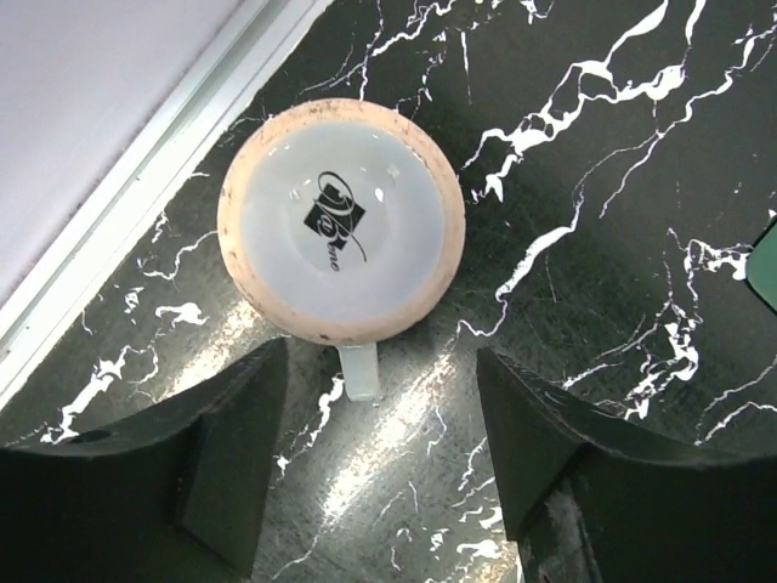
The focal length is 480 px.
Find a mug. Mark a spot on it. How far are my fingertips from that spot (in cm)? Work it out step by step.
Where the fingertips would meet: pixel (384, 357), depth ≈ 14.9 cm
Mug: pixel (341, 203), depth ≈ 13.2 cm
Ahead = object depth - fingertip depth = 13.2 - 14.9 = -1.7 cm
Right of the fingertips ≈ -1.2 cm
Down from the fingertips ≈ -4.5 cm
Distance = √(ahead² + right² + down²) = √((-1.7)² + (-1.2)² + (-4.5)²) = 5.0 cm
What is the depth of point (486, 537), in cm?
24.0
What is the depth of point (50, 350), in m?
0.218
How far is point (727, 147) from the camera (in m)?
0.227
